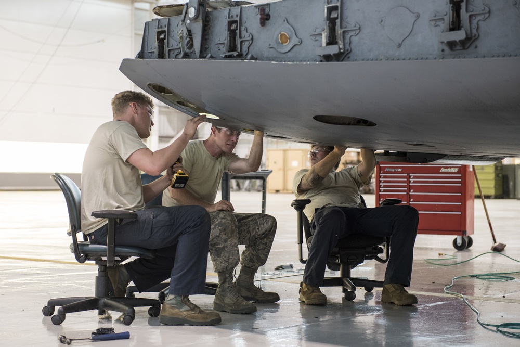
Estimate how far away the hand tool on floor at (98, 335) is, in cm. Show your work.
Opposite edges: (58, 338), (129, 331)
Real span ≈ 33.1 cm
Apparent span = sqrt((129 - 58)^2 + (338 - 331)^2) = 71 px
Focal length ≈ 590 px
Distance from the camera = focal length * real span / apparent span = 590 * 33.1 / 71 = 275.1 cm
